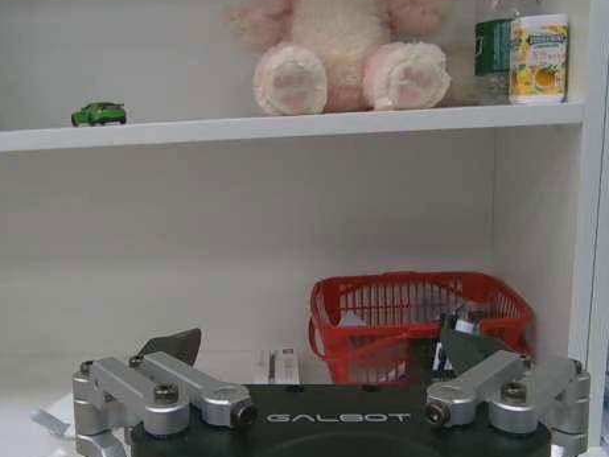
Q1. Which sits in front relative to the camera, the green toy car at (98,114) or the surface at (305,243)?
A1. It's the green toy car at (98,114).

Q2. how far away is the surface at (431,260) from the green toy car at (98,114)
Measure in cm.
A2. It comes to 47.8 cm.

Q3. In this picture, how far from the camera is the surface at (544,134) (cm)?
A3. 54.8 cm from the camera.

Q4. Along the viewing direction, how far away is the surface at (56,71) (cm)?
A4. Estimated at 70.1 cm.

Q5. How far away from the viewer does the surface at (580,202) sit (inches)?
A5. Roughly 19.0 in from the viewpoint.

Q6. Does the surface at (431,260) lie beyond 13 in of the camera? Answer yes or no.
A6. Yes

